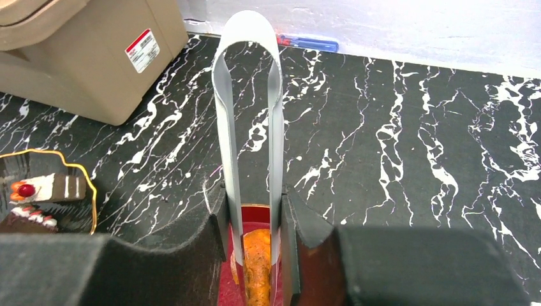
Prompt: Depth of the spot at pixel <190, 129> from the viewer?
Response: 0.376m

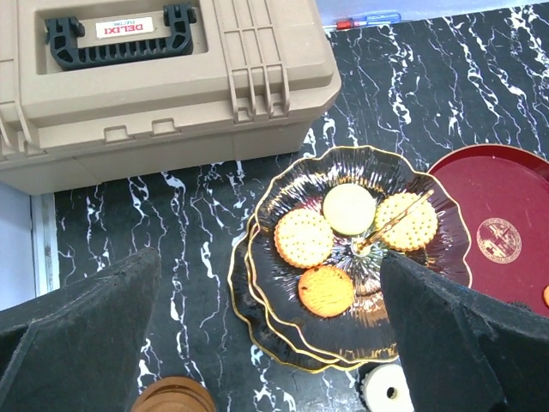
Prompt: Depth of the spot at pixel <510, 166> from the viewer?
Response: 0.602m

